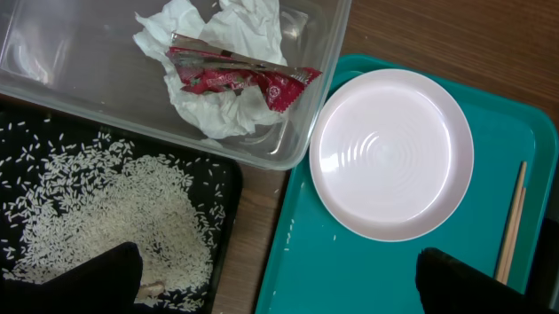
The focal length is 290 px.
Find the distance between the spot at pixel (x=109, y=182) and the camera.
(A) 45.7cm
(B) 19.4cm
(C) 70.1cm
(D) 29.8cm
(D)
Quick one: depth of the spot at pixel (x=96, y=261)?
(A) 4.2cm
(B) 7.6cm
(B)
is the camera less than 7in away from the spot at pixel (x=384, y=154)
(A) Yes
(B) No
(B)
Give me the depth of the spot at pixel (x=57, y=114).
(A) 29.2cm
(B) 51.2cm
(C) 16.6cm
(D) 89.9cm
(A)
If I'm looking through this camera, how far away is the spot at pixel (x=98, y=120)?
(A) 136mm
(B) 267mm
(B)
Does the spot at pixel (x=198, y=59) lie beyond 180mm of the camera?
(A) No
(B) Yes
(B)
